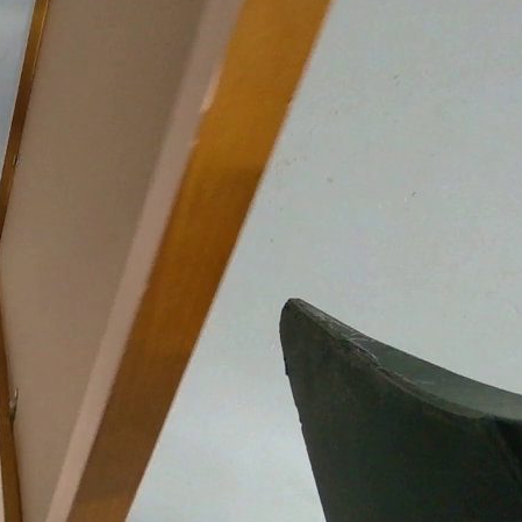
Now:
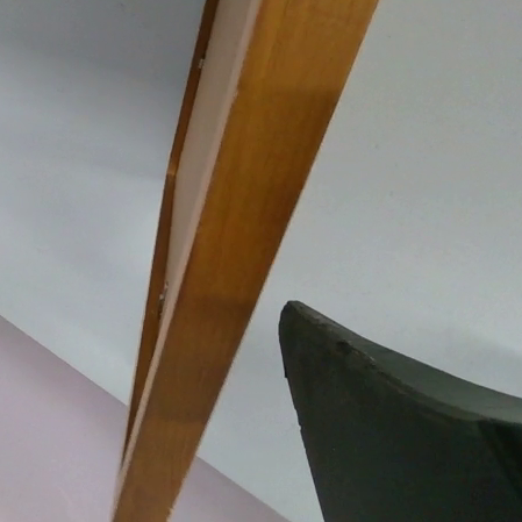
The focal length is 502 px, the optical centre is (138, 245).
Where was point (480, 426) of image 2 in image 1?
on the gripper
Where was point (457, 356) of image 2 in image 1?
out of view
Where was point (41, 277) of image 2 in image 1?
out of view
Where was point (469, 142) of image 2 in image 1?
hidden
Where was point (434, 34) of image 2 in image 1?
[312, 240]
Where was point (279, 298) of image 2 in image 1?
[199, 505]
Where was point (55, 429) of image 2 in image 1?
out of view
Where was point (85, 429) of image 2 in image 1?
out of view
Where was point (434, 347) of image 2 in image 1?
out of view
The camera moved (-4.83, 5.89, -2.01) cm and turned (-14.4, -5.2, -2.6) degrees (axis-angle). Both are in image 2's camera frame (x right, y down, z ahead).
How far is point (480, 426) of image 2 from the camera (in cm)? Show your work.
Same point in image 1: it moves with the camera, so can't triangulate
Depth by eye ≈ 6.0 cm
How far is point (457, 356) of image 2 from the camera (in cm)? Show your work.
Same point in image 1: out of view, so can't triangulate
Depth by eye ≈ 37.6 cm
